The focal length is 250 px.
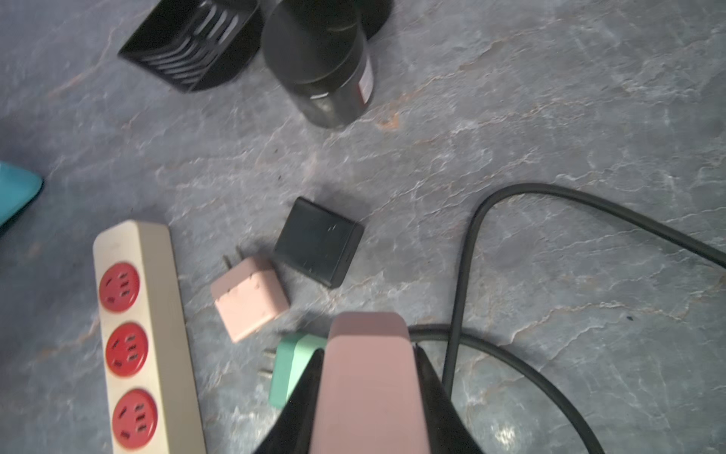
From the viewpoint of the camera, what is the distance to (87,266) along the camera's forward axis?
245 millimetres

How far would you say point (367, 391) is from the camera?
0.069 meters

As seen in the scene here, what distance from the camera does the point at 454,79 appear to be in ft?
0.688

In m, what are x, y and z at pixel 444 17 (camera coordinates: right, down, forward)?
(0.070, -0.165, 0.220)

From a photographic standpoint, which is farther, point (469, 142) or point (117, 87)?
point (117, 87)

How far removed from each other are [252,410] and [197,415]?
0.045 metres

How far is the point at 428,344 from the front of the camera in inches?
7.23

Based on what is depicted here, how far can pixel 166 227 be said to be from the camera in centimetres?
23.3

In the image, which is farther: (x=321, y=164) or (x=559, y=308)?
(x=321, y=164)

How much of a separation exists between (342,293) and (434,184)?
10.8cm

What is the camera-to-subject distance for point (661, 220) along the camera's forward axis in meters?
0.173

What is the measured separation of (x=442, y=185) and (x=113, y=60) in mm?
381

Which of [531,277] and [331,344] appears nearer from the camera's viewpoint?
[331,344]

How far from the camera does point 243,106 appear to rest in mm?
243

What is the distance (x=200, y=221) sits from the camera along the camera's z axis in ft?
0.760

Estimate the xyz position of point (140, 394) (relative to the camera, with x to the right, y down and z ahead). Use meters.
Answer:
(-0.160, 0.115, 0.183)

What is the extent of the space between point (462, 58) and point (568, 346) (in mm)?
215
